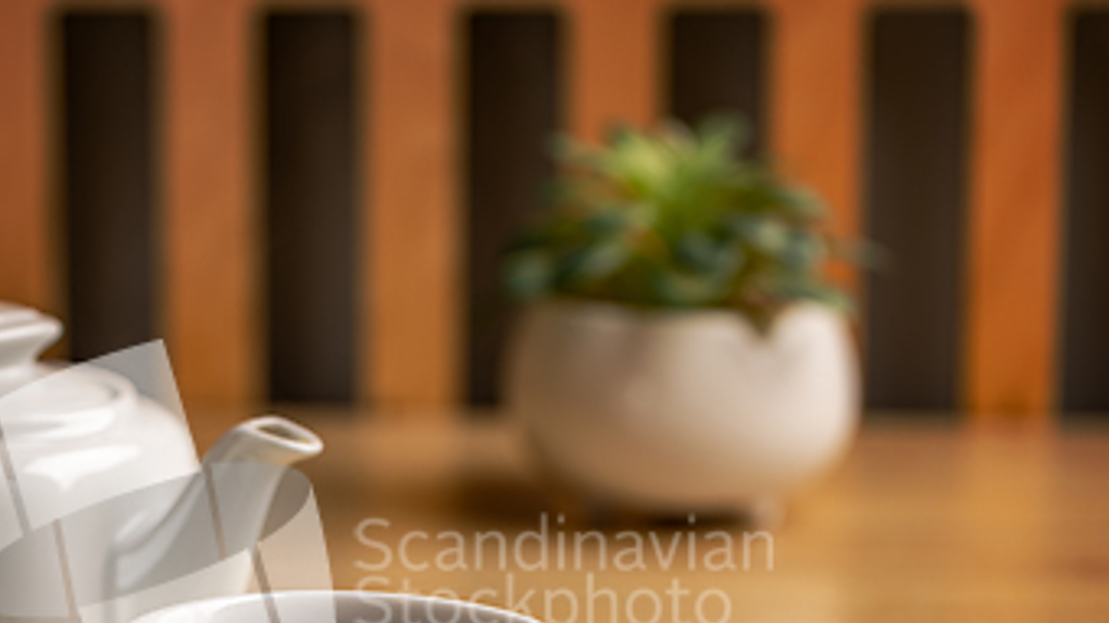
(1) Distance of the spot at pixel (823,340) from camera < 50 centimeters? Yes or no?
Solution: no
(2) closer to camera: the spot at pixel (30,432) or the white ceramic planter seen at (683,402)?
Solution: the spot at pixel (30,432)
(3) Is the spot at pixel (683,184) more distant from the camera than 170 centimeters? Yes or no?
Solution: no
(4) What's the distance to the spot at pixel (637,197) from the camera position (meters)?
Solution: 1.094 meters
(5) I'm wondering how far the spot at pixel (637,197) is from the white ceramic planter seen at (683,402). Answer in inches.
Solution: 4.1 inches
